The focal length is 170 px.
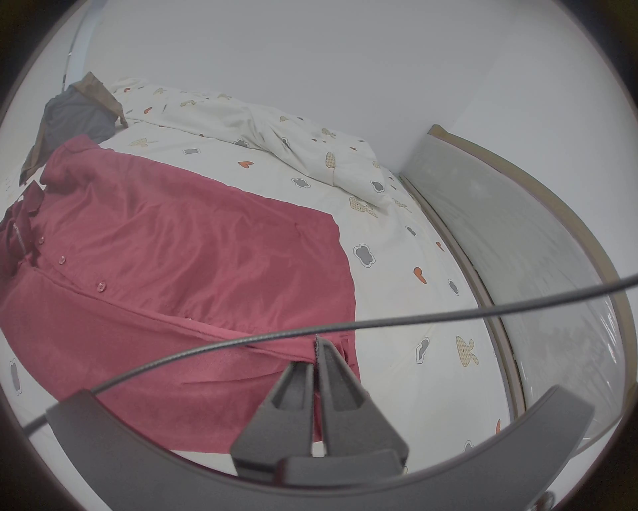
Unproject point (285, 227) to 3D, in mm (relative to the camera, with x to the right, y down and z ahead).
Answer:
(-48, -42, 250)

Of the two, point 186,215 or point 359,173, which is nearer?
point 186,215

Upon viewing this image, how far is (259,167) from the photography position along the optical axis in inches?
14.37

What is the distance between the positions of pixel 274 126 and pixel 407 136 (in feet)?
2.819

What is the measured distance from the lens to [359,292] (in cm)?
23.3

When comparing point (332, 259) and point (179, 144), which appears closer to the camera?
point (332, 259)

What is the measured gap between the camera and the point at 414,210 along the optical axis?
0.628m

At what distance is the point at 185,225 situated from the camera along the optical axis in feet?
0.605

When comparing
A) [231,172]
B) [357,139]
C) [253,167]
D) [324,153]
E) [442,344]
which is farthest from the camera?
[357,139]

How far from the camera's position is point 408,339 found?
208mm

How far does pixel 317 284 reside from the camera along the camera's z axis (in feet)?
0.675

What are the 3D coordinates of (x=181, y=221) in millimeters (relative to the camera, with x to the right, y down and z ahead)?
(-179, -45, 186)

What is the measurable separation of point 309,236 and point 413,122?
3.528ft

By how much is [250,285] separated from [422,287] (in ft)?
1.014

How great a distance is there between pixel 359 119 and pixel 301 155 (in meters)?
0.668

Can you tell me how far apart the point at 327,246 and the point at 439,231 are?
24.26 inches

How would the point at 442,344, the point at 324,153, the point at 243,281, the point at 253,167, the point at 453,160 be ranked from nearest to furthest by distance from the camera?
the point at 243,281 < the point at 442,344 < the point at 253,167 < the point at 324,153 < the point at 453,160

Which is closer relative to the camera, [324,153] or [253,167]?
[253,167]

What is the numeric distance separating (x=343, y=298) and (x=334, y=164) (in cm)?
34.4

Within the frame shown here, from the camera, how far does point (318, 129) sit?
730 millimetres

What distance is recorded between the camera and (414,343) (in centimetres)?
20.7

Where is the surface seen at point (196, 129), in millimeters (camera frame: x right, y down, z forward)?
(-379, -391, 384)

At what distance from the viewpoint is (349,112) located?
751 mm
